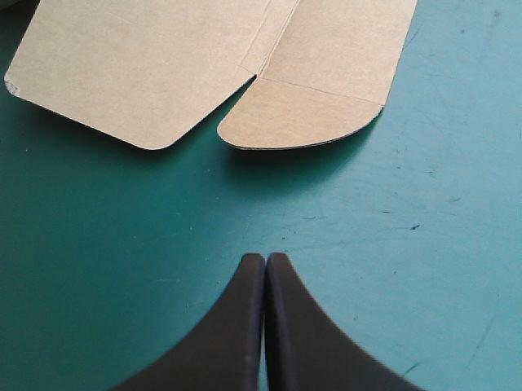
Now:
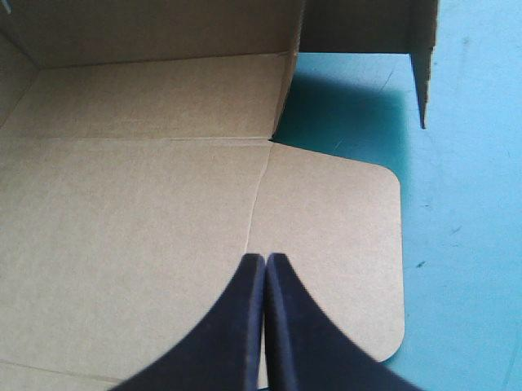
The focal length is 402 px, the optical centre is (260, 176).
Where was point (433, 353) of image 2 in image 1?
[413, 310]
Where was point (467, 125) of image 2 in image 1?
[485, 98]
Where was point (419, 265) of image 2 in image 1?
[414, 228]
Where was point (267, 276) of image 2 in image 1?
on the gripper
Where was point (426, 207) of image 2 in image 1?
[430, 173]
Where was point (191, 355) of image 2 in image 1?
on the gripper
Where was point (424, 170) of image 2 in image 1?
[434, 137]
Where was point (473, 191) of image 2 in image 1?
[479, 165]
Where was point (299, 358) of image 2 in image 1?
on the gripper
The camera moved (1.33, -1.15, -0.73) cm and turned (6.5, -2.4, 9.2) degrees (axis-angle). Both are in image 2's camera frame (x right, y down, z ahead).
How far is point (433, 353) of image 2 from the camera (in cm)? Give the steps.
Match in image 1: (413, 310)
Lens distortion: small
With the camera's turn undone = (413, 310) rotated by (-6.5, 2.4, -9.2) degrees = (464, 336)
Parallax in x = 464 - 433 = 31 px
Pixels from centre = 464 - 260 = 204 px
Depth = (focal length * move right - pixels from centre * move ahead) / parallax = (402 * 1.33 - 204 * (-0.73)) / 31 = (534.66 - (-148.92)) / 31 = 683.58 / 31 = 22.1 cm
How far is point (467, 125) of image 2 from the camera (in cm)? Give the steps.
Match in image 1: (485, 98)
Lens distortion: small
With the camera's turn undone = (485, 98) rotated by (-6.5, 2.4, -9.2) degrees = (491, 107)
Parallax in x = 491 - 467 = 24 px
Pixels from centre = 491 - 260 = 231 px
Depth = (focal length * move right - pixels from centre * move ahead) / parallax = (402 * 1.33 - 231 * (-0.73)) / 24 = (534.66 - (-168.63)) / 24 = 703.29 / 24 = 29.3 cm
